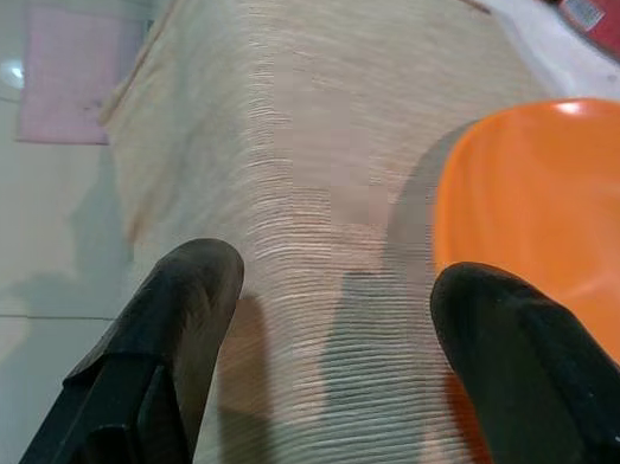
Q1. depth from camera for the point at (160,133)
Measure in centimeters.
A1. approx. 24.1 cm

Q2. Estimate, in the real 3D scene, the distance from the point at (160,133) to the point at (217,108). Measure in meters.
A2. approx. 0.069 m

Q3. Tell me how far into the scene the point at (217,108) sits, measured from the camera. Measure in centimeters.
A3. approx. 18.4 cm

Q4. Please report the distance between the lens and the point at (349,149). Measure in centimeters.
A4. approx. 16.9 cm

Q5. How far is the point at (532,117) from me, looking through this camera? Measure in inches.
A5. approx. 8.3 in

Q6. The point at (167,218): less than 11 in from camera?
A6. yes

